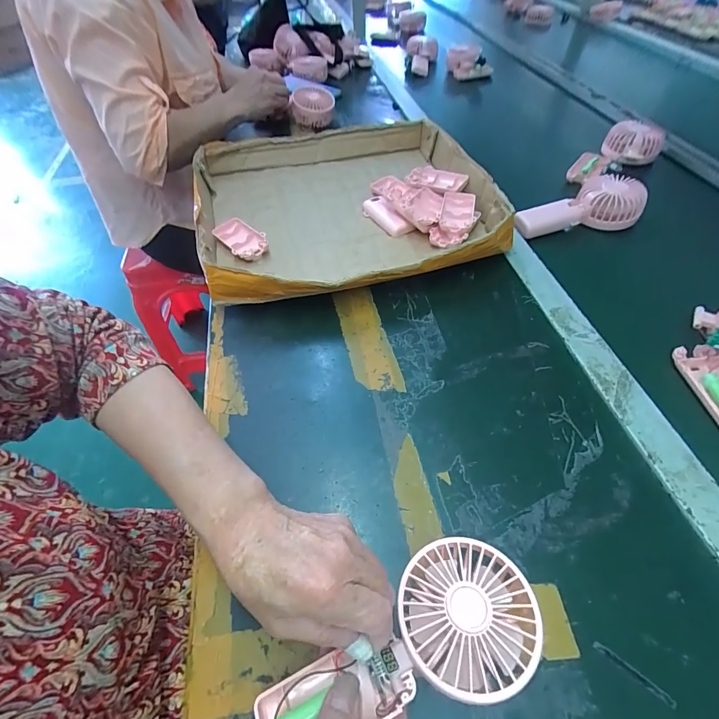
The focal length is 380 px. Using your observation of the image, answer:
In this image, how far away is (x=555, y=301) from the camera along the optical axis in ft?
1.512

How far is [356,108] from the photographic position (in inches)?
34.63

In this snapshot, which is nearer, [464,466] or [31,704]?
[31,704]

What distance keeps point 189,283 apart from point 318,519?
959mm

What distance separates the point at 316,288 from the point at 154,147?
43.6 cm

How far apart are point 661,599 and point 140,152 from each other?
0.843m

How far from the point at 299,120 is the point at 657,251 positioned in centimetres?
74.1

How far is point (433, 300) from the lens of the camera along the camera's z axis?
475 millimetres

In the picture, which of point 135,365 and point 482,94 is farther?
point 482,94

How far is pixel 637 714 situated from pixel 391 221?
0.558m

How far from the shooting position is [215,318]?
1.520 ft

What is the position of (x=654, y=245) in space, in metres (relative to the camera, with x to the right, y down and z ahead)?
(0.446, -0.173, 0.570)

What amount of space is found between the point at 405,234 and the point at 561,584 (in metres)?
0.457

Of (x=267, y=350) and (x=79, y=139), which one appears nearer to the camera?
(x=267, y=350)

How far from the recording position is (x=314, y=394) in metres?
0.395

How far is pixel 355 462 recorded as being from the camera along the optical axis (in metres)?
0.342

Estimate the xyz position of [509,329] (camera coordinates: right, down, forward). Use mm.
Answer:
(175, -35, 439)

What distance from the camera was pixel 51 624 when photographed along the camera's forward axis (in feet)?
0.593

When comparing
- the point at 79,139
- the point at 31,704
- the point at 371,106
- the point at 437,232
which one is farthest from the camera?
the point at 371,106

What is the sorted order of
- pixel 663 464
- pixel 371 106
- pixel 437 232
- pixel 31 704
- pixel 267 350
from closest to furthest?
pixel 31 704 < pixel 663 464 < pixel 267 350 < pixel 437 232 < pixel 371 106

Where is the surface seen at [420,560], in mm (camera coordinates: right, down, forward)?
(42, 140, 261)

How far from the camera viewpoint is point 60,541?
19.7 centimetres

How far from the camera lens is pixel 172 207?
0.812 m
